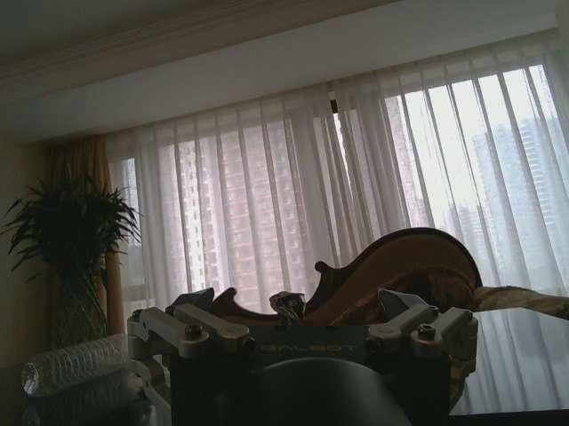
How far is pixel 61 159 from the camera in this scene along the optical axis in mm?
2916

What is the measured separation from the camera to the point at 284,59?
218.0 centimetres

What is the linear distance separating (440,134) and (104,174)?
8.736ft

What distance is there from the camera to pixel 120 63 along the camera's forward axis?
2065 mm

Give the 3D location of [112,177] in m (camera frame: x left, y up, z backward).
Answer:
(1.457, 0.326, -2.977)

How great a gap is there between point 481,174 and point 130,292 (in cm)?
280.7

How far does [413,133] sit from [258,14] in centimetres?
138.1

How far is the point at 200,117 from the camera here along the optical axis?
113.86 inches

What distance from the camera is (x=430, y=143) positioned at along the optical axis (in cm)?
253.3

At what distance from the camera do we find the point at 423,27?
6.669ft

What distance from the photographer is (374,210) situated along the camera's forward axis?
2.54 meters

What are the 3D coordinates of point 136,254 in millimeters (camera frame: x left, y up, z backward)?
(1190, -317, -2839)

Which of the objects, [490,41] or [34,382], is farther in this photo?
[490,41]

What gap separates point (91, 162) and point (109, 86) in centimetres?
93.9

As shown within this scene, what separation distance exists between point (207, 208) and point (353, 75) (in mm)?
1550

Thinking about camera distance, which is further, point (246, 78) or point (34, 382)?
point (246, 78)

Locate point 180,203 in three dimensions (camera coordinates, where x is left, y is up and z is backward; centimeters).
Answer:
(81.3, 9.7, -280.5)

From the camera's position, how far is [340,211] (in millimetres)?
2575

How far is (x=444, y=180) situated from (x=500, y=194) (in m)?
0.37

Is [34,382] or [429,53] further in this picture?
[429,53]

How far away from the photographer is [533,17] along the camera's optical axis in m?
2.09
